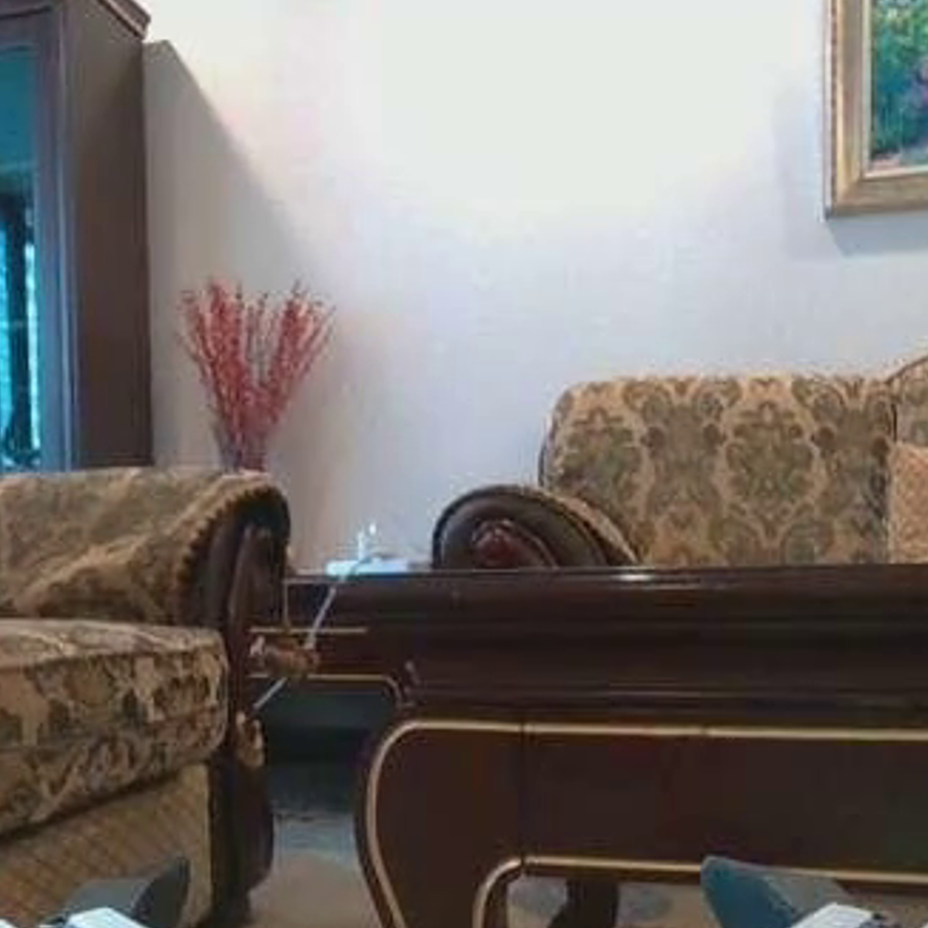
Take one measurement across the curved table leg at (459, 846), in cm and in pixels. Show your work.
Physical span ≈ 10.8 cm
Edge pixels: (360, 846), (513, 846)
Span in the image = 513 − 360 = 153 px
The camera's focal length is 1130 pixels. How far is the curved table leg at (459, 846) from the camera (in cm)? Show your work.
Distance from the camera = focal length × physical span ÷ span in the image = 1130 × 10.8 ÷ 153 = 79.8 cm
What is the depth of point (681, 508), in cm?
242.9
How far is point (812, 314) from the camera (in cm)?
263.9
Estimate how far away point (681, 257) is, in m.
2.71
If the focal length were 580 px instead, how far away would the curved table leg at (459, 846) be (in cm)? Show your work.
Distance from the camera = focal length × physical span ÷ span in the image = 580 × 10.8 ÷ 153 = 40.9 cm
